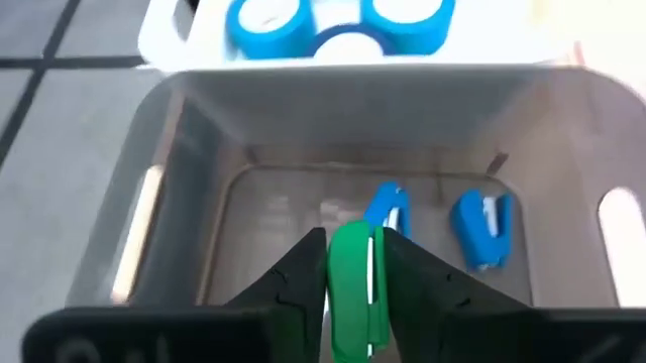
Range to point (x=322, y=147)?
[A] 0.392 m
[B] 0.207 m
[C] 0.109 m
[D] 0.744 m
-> B
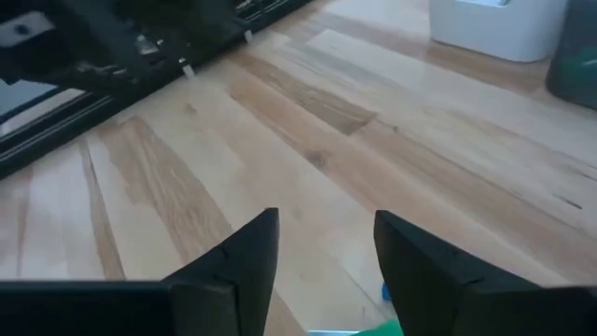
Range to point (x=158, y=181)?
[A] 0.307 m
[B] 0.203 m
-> A
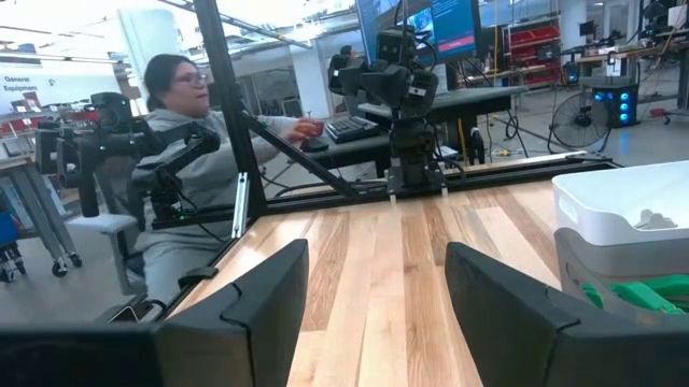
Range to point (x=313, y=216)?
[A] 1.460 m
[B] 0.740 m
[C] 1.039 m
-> B
